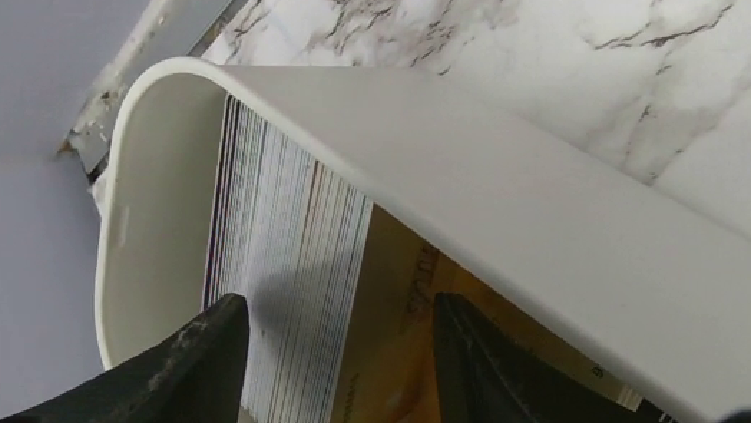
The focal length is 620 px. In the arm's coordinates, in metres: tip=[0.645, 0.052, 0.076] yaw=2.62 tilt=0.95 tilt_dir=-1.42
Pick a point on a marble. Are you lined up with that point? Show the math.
Marble: at (715, 25)
Going straight down, the gripper lands at: (344, 308)
Offset right in the picture ≈ 0.066 m
Offset up in the picture ≈ 0.064 m
Picture right, in the arm's axes = (cos(yaw), sin(yaw)) = (cos(2.62), sin(2.62)) = (-0.867, 0.498)
Picture up, in the arm's axes = (-sin(yaw), cos(yaw)) = (-0.498, -0.867)
Move = offset right · picture right + offset up · picture up = 0.066 · (-0.867, 0.498) + 0.064 · (-0.498, -0.867) = (-0.089, -0.023) m
New position = tip + move = (0.645, 0.052) + (-0.089, -0.023) = (0.556, 0.029) m
Length of the move = √((-0.089)² + (-0.023)²) = 0.092 m
Lined up (within 0.02 m)? 0.092 ≥ 0.02, so no
